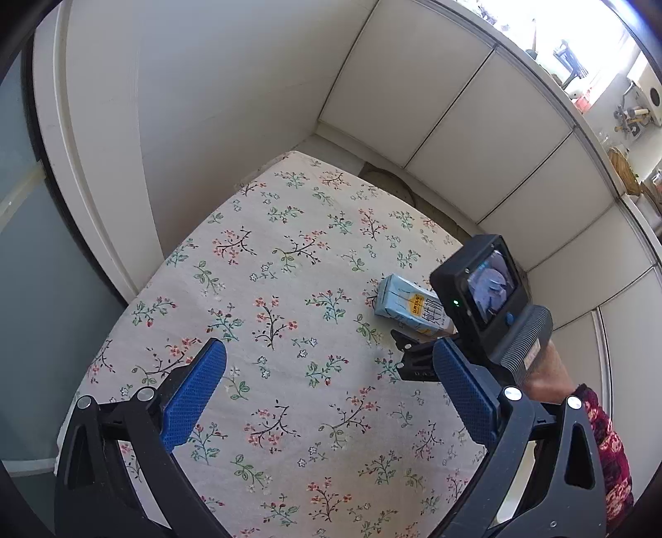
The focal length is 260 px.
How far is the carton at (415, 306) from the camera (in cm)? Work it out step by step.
Actual size ≈ 5.4 cm
Edges: (407, 326), (423, 288)
Size in the image = √((423 − 407)² + (326 − 288)²) = 41 px
Distance = focal length × actual size ÷ size in the image = 260 × 5.4 ÷ 41 = 34.2 cm
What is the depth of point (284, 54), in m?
0.39
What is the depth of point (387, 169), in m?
0.98
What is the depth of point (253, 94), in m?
0.42
